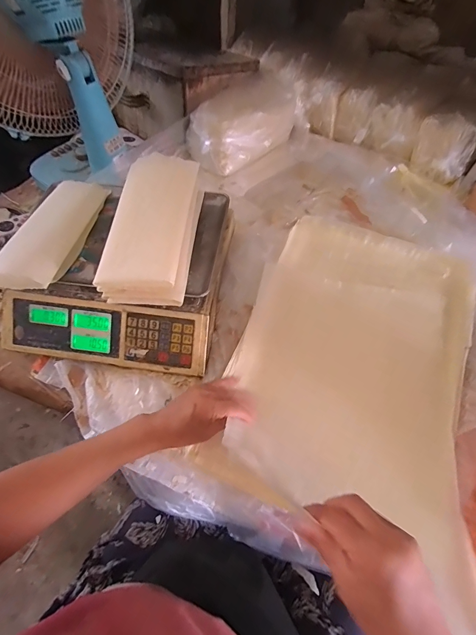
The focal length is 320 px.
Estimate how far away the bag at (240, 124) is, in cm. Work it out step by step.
Endpoints: (190, 154), (292, 94)
Actual span ≈ 29.5 cm
Span in the image = sqrt((292 - 190)^2 + (154 - 94)^2) = 118 px
Distance = focal length * actual span / span in the image = 320 * 29.5 / 118 = 80.0 cm
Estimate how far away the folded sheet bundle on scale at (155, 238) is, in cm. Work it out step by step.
Endpoints: (164, 155), (136, 304)
Actual span ≈ 22.6 cm
Span in the image = sqrt((164 - 136)^2 + (304 - 155)^2) = 152 px
Distance = focal length * actual span / span in the image = 320 * 22.6 / 152 = 47.6 cm
